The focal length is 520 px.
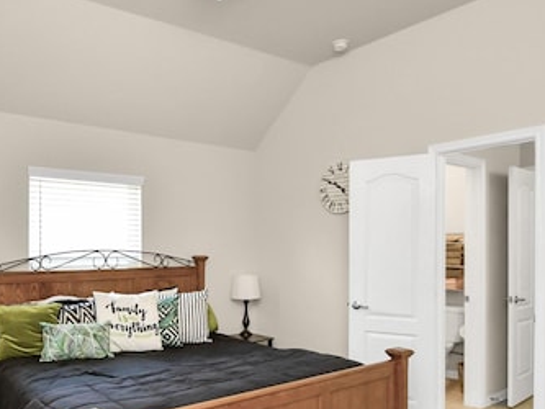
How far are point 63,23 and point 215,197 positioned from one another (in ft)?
6.99

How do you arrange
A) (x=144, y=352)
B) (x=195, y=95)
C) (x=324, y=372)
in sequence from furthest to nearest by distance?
(x=195, y=95)
(x=144, y=352)
(x=324, y=372)

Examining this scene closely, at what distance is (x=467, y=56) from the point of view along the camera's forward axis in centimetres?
383

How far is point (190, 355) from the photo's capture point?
334 cm

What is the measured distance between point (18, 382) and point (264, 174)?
124 inches

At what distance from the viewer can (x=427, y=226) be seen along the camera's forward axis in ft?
12.7

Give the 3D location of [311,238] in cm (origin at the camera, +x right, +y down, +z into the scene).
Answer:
(33, 31, 472)

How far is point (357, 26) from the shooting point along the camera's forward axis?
4.02 meters

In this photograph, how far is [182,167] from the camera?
15.6 ft

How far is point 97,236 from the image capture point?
4.11 meters

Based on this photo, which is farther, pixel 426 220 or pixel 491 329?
pixel 491 329

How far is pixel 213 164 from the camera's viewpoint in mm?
5002

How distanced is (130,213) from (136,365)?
1.67 m

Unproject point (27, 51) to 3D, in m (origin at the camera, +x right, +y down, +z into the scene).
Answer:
(-1.65, -1.03, 3.40)

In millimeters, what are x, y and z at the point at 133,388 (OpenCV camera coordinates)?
(-695, 919, 2453)

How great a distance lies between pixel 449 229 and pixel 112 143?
3.62 metres

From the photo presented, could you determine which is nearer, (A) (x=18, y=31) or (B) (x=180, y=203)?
(A) (x=18, y=31)

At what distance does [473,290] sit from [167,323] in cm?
262

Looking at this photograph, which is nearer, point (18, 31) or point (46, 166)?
point (18, 31)

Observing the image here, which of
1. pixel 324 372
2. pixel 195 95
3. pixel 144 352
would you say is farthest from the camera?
pixel 195 95

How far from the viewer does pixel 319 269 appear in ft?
15.2

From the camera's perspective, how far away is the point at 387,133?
424 cm

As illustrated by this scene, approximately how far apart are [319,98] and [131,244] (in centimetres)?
206
